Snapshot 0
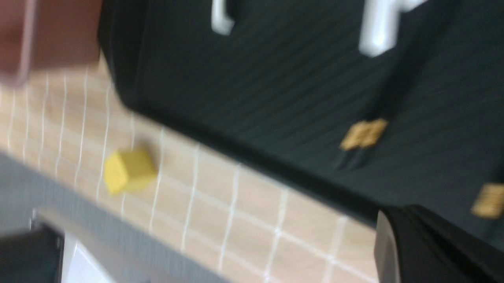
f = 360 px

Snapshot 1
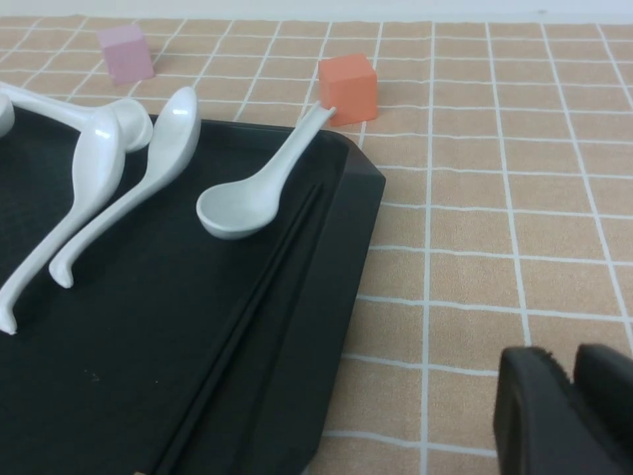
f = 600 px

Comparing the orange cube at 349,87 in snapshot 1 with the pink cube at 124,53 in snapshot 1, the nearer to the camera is the orange cube.
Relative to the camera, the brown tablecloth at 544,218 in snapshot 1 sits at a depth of 14 inches.
